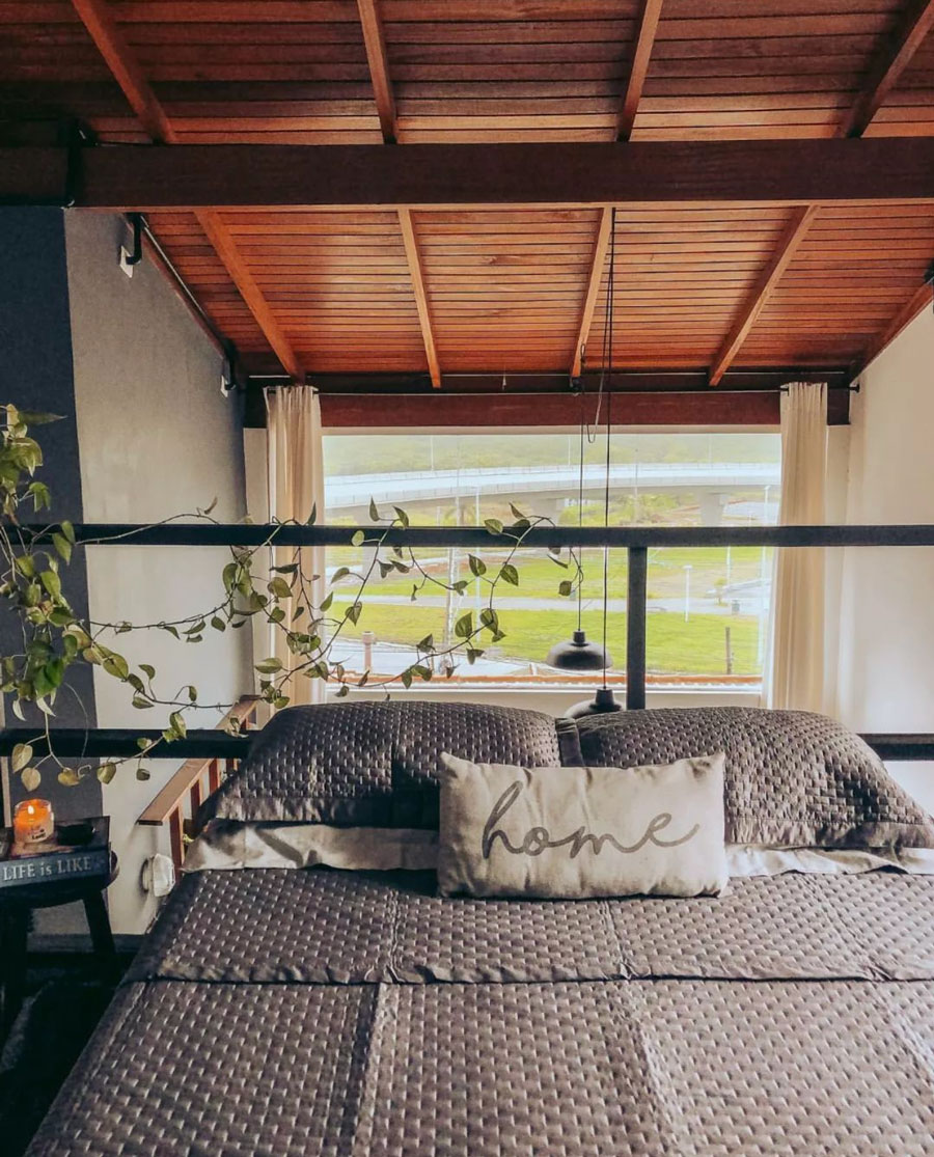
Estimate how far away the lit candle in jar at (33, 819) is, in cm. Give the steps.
Edges: (34, 798), (34, 846)
Real span ≈ 9.5 cm
Apparent span = 846 - 798 = 48 px
Focal length ≈ 810 px
Depth = focal length · real span / apparent span = 810 · 9.5 / 48 = 160.3 cm
